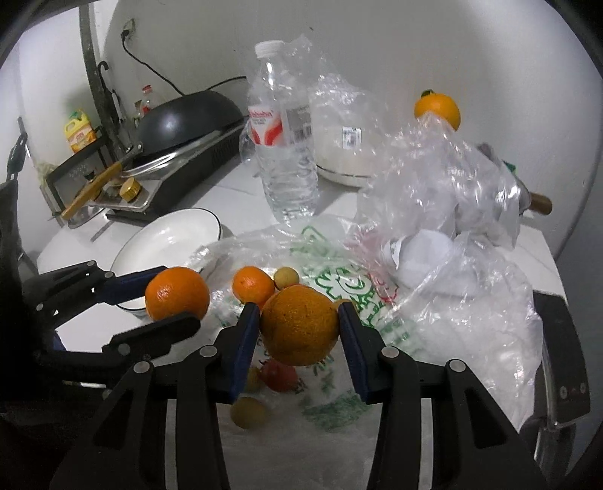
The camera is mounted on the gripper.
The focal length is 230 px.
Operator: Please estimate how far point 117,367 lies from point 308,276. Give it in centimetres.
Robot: Around 19.2 centimetres
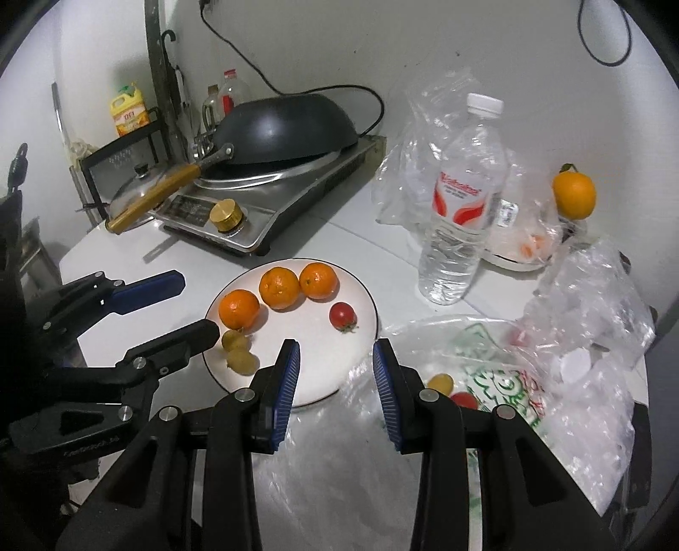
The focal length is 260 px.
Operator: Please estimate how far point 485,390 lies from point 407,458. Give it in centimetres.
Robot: Around 10.2 centimetres
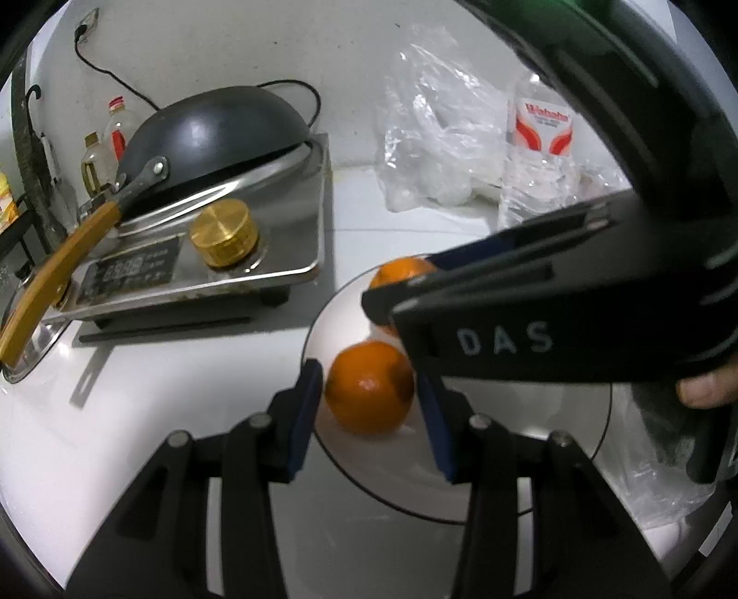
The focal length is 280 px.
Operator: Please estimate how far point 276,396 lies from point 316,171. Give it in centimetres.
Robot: Around 20.9 centimetres
